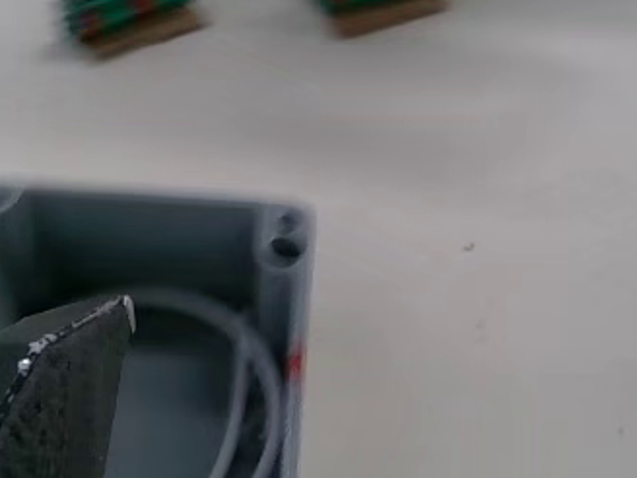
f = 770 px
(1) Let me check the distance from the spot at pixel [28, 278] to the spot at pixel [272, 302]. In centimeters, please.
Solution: 6.1 centimeters
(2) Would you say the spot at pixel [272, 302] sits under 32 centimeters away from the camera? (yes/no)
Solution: Yes
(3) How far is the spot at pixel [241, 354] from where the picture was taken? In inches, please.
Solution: 7.1 inches
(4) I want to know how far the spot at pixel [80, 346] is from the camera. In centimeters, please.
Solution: 8.4 centimeters
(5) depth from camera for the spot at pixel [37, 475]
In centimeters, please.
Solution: 7.0 centimeters
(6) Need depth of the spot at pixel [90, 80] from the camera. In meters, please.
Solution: 0.251 meters
